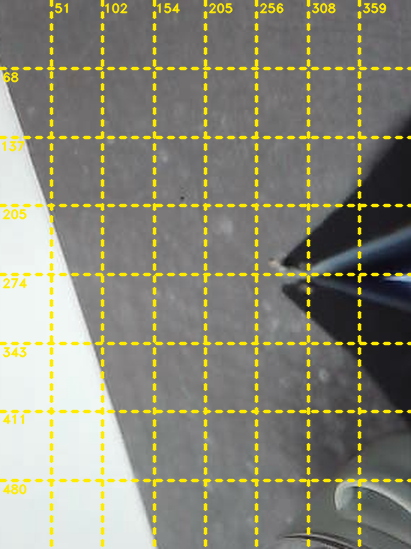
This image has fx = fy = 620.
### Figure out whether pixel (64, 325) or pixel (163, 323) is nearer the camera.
pixel (163, 323)

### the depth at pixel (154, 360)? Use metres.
0.724 metres

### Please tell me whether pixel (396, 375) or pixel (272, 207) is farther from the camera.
pixel (272, 207)

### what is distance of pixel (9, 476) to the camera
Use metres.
0.804 metres

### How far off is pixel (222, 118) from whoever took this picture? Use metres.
0.476 metres

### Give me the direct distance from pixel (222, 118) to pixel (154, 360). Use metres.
0.338 metres

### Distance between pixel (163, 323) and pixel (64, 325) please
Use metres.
0.212 metres

